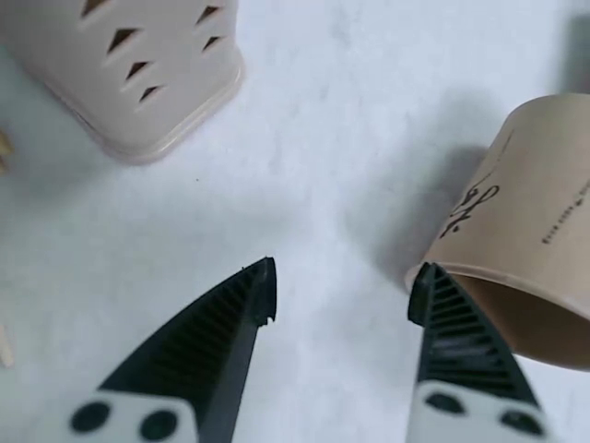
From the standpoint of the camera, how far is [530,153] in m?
0.141

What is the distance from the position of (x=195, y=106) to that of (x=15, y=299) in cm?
10.2

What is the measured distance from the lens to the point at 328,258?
0.177m

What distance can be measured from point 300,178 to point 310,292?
49 millimetres

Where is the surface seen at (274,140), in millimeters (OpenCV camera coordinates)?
(-13, -36, 182)

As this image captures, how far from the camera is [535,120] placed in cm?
15.0

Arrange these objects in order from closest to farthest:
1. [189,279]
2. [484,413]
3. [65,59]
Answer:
[484,413] → [65,59] → [189,279]

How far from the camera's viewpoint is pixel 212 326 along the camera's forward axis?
0.100 metres

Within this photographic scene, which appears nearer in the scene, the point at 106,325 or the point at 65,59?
the point at 65,59

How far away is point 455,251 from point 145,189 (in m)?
0.123

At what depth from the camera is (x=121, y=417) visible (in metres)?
0.071

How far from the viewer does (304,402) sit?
0.168 metres

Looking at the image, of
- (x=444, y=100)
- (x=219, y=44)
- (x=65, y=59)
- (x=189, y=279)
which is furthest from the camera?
(x=444, y=100)

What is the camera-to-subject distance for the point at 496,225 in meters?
0.131

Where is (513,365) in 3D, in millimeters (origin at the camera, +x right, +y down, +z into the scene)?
(43, 29, 85)

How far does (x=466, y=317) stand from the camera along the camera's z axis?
0.330 feet

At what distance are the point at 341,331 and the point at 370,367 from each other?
0.019m

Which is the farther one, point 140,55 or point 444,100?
point 444,100

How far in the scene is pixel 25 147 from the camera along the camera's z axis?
0.553ft

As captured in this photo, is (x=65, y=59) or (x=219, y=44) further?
(x=219, y=44)

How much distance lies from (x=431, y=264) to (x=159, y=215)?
0.110 meters

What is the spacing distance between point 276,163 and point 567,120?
4.30 inches

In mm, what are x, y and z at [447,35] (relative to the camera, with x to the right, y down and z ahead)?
(69, -89, 201)
